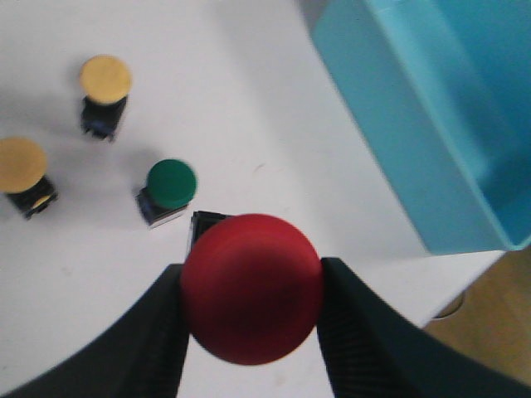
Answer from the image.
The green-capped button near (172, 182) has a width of 3.7 centimeters.
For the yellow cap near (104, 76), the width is 3.8 centimeters.
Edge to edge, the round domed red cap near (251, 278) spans 3.5 centimeters.
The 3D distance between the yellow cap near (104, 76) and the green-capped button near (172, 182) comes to 9.9 centimeters.
